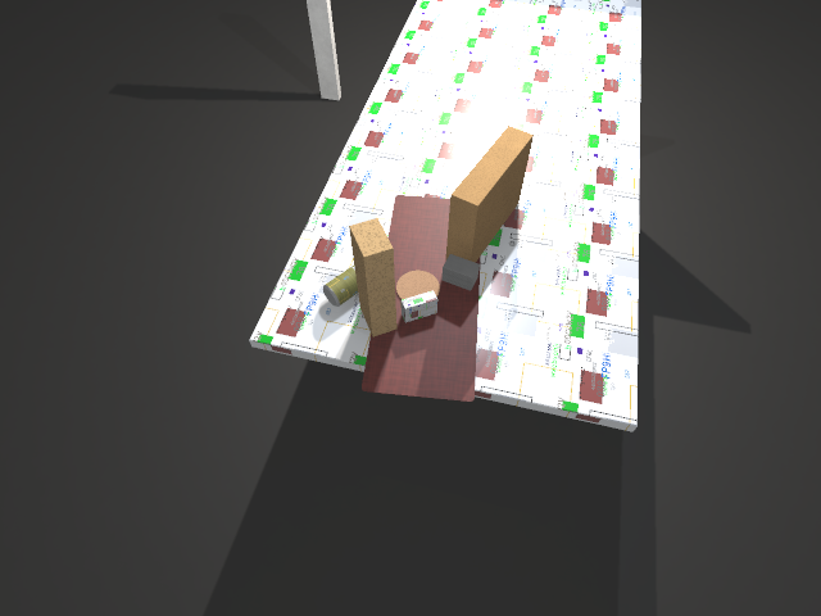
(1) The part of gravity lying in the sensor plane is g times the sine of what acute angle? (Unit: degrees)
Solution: 35
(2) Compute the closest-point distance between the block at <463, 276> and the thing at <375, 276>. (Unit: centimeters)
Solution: 13.5
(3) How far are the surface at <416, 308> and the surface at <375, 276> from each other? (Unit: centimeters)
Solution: 17.0
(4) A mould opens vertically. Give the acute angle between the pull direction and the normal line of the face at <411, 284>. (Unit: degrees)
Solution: 0
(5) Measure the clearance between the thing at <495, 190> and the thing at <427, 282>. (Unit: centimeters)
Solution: 5.3
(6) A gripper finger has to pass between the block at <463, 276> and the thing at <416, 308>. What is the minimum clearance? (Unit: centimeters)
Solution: 6.7
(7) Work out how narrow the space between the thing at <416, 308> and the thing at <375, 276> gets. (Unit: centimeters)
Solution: 2.1
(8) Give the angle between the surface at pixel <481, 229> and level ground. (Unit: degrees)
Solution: 90
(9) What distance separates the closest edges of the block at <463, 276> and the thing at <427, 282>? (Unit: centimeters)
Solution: 1.0
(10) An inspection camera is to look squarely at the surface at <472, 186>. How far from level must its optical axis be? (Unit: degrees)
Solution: 90
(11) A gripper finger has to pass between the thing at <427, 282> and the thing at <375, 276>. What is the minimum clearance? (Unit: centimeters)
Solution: 3.3
